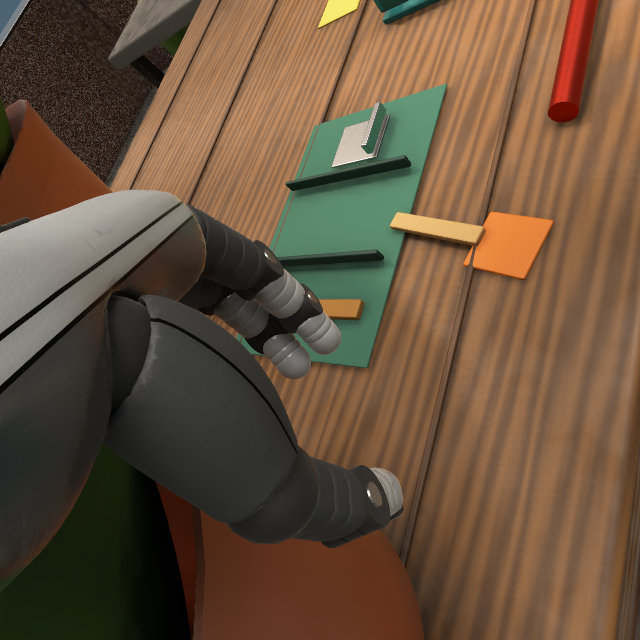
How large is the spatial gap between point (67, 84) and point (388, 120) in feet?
13.062

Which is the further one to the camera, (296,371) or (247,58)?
(247,58)

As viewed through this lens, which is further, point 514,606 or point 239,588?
point 514,606

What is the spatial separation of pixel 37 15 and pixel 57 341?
14.715 feet

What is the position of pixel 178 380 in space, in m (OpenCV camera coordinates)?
(-0.024, 0.010, 0.082)

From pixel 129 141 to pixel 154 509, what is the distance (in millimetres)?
4290

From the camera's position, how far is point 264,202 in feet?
2.011

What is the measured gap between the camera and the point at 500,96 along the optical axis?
44.0 centimetres

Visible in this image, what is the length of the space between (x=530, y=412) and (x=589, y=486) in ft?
0.175

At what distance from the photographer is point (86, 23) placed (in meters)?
3.718

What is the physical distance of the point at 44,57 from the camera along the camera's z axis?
3.512 m

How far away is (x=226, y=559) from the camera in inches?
5.72

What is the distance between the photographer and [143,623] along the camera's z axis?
13.1 centimetres

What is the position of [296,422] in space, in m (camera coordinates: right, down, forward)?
(-0.021, 0.090, 0.431)

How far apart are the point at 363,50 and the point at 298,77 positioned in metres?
0.115

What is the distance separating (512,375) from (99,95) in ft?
14.173

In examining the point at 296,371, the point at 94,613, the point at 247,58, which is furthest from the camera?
the point at 247,58

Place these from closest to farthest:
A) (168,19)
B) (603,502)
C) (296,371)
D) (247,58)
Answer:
(296,371) → (603,502) → (247,58) → (168,19)

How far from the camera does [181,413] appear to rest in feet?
0.272

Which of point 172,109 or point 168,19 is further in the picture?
point 168,19

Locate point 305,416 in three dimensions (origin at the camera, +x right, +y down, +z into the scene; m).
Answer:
(-0.013, 0.084, 0.427)

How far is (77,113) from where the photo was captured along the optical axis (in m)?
3.691

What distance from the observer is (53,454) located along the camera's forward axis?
6.4 cm
